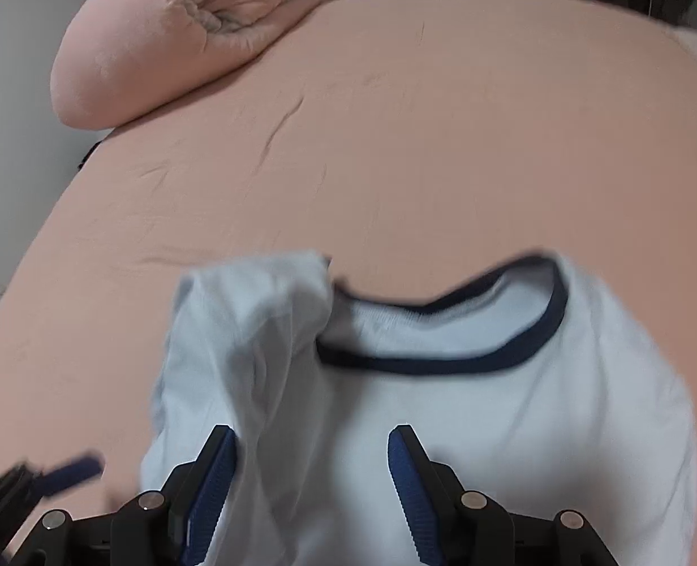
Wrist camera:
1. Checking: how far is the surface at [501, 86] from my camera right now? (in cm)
The surface at [501, 86] sits about 34.8 cm away.
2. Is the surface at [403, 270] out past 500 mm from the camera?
Nope
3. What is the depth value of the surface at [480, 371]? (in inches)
Its depth is about 7.0 in.
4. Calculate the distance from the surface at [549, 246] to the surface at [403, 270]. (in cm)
Close to 11.2 cm.
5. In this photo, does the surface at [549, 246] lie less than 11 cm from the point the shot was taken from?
Nope
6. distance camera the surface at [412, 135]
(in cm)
Somewhere near 33.2 cm.
